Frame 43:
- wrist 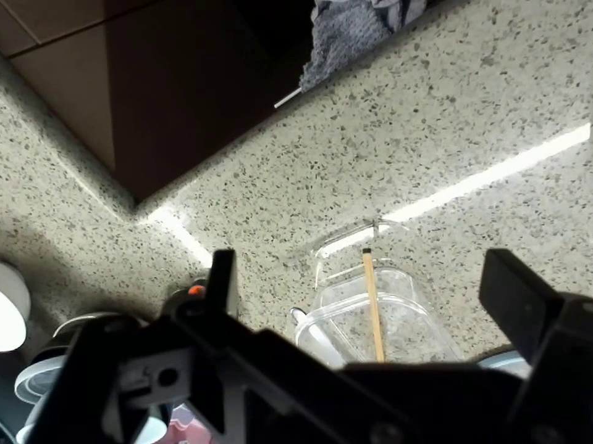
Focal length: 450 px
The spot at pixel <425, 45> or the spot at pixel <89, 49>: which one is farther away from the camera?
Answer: spot at pixel <89, 49>
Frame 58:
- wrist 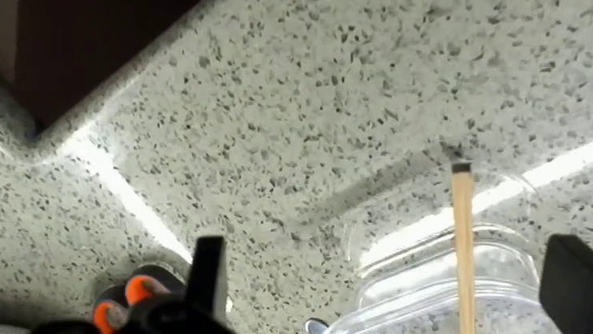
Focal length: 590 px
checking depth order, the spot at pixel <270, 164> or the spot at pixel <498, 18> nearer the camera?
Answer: spot at pixel <498, 18>
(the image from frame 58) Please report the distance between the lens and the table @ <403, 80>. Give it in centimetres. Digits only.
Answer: 26.8
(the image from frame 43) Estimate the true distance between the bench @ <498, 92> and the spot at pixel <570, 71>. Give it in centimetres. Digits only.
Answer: 4.5
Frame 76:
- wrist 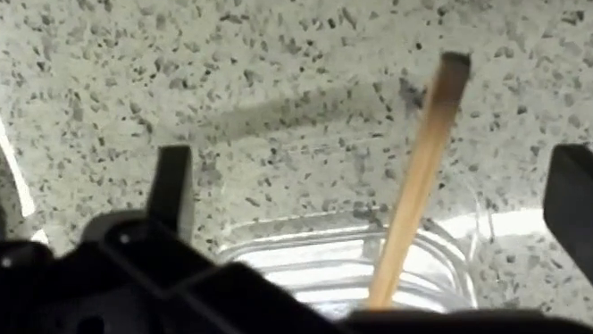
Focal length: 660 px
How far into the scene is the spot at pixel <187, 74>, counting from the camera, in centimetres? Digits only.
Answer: 23.6
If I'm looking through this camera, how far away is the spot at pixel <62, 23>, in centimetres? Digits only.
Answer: 23.7
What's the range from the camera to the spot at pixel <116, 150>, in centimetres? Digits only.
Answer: 25.3
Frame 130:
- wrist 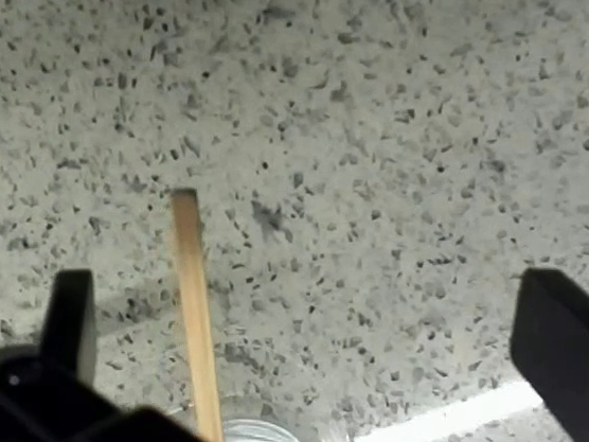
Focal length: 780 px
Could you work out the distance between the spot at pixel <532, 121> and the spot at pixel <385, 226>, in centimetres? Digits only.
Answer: 5.6
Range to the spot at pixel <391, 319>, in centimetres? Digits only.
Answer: 26.5
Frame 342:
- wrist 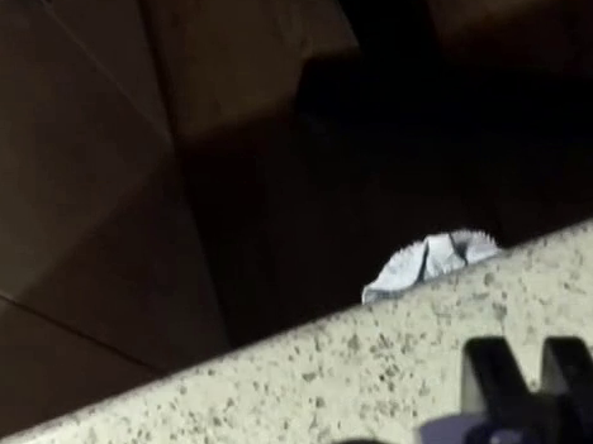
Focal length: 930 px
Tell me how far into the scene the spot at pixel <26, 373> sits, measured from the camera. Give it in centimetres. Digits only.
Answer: 66.4
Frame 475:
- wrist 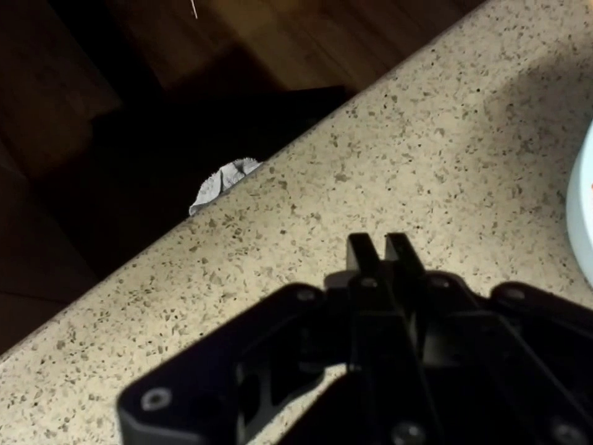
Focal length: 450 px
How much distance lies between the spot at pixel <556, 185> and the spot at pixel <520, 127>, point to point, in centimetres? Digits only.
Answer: 4.9
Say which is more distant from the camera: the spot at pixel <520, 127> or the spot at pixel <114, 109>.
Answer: spot at pixel <114, 109>
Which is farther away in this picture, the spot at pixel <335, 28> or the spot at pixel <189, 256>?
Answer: spot at pixel <335, 28>
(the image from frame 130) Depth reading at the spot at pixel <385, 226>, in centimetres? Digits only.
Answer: 26.1
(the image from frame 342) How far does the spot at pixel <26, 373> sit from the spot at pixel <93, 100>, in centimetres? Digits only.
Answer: 49.4
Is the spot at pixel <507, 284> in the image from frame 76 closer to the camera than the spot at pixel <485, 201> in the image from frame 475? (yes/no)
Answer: yes
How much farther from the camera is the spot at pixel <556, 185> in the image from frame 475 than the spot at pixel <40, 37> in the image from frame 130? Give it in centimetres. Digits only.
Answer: 7.7
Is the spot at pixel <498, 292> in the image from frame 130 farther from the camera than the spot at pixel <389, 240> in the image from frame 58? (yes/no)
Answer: no
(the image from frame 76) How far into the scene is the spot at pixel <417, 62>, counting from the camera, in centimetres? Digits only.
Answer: 21.9
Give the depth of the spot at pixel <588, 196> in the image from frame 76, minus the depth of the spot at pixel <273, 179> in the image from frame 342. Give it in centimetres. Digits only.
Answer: -121.1
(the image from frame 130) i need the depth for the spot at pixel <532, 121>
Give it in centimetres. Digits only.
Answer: 26.1
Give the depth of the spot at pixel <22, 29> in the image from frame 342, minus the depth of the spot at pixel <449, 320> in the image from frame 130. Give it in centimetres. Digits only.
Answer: 69.1
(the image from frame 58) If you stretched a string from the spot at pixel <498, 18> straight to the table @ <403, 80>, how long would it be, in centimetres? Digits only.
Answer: 4.6
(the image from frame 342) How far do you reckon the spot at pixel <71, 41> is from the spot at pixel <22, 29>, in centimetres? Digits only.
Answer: 14.0
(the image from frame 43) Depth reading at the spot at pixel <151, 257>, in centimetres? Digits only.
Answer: 46.9
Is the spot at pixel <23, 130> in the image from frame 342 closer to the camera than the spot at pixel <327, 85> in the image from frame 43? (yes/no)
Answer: no
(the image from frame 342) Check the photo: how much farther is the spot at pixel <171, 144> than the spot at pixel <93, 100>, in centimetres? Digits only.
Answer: 28.3
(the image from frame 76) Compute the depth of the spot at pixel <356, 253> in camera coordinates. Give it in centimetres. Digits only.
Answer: 25.1
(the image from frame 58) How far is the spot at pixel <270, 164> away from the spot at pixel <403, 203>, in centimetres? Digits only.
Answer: 7.0
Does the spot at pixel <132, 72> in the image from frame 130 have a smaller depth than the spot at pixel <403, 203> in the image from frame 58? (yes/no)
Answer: yes
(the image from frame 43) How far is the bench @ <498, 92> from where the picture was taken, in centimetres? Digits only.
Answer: 32.9
